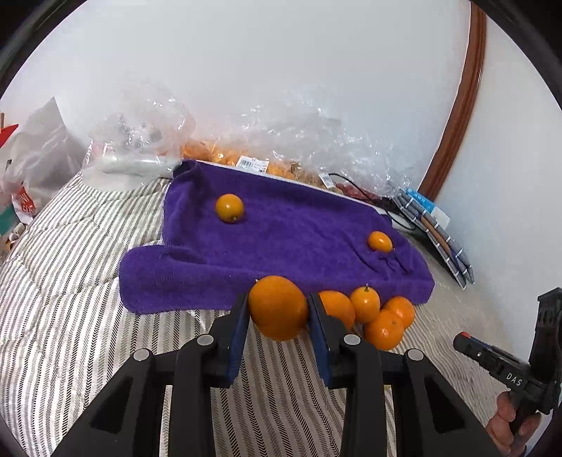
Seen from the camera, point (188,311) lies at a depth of 6.0 inches.
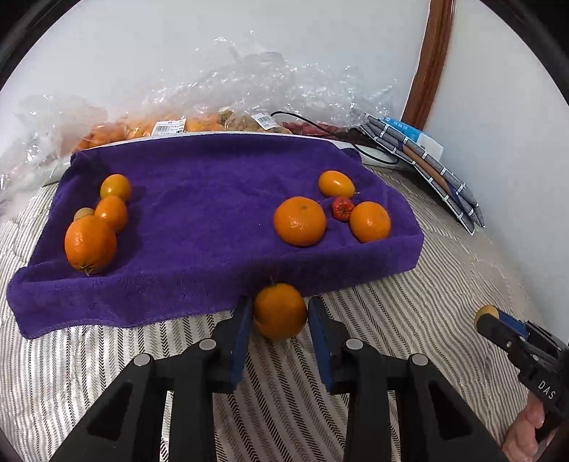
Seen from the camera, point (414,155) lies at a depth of 12.7 inches.
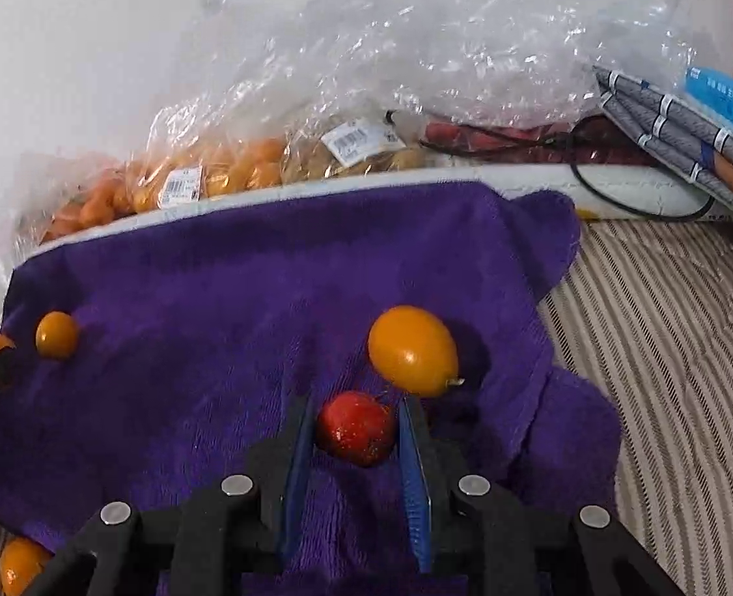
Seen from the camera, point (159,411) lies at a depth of 6.8 inches.
